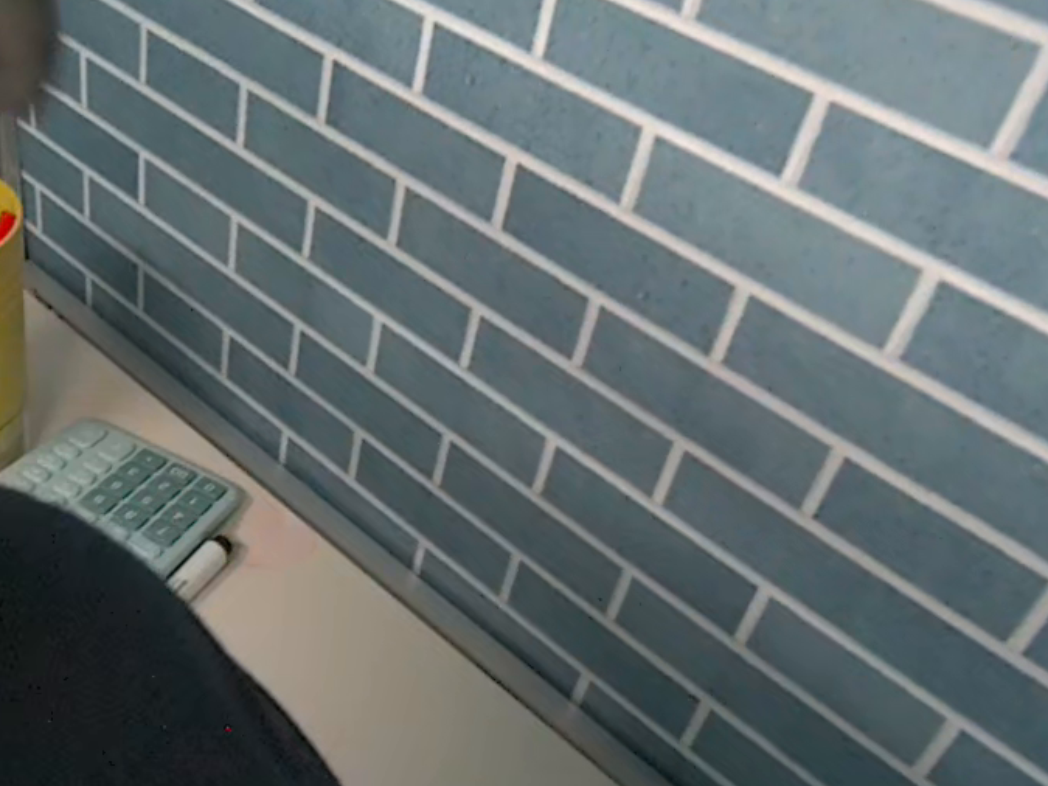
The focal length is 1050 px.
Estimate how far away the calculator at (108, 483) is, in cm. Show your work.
True span: about 12.7 cm
Edge pixels: (37, 446), (213, 538)
Span in pixels = sqrt((213 - 37)^2 + (538 - 446)^2) = 199 px
Distance = focal length * true span / span in pixels = 1050 * 12.7 / 199 = 67.0 cm
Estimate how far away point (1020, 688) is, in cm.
43.3
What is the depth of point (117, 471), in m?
0.65
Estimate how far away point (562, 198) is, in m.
0.50
